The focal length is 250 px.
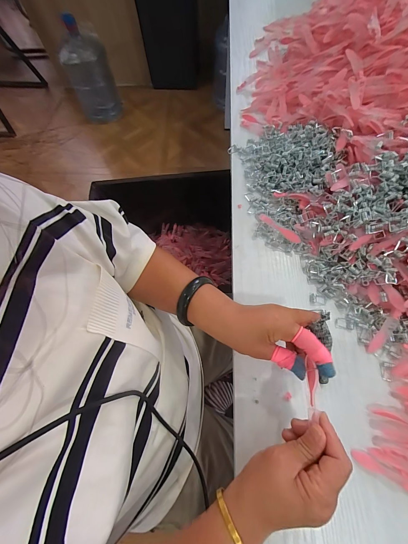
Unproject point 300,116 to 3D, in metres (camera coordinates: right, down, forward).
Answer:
(0.188, -0.304, 0.481)

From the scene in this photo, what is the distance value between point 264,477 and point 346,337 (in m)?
0.214

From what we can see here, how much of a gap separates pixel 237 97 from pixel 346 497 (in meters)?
0.734

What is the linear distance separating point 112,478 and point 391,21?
0.747 m

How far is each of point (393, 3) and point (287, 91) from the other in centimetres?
19.4

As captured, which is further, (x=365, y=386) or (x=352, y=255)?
(x=352, y=255)

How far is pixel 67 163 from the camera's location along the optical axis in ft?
5.154

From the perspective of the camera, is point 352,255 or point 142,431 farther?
point 352,255

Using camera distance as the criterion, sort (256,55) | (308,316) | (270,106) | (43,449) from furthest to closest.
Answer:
(256,55) → (270,106) → (308,316) → (43,449)

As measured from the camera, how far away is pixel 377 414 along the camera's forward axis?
0.307 m

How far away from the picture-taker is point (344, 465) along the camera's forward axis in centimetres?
21.4

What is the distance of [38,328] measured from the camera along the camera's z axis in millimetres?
203

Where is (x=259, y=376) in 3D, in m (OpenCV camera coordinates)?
(0.075, 0.140, 0.331)

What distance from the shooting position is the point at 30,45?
1.949 m

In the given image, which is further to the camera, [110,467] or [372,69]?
[372,69]

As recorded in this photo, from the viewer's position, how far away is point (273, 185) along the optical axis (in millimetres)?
444

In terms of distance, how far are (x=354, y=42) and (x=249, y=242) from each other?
437 mm

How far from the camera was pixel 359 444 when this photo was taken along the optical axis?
0.973 feet

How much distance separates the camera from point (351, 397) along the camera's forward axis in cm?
32.0

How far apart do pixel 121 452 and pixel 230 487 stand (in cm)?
11.1

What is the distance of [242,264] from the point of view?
1.296 ft

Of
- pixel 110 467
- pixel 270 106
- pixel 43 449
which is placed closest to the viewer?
pixel 43 449

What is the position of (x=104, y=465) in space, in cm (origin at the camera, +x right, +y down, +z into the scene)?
(-8.9, 17.3, 22.0)
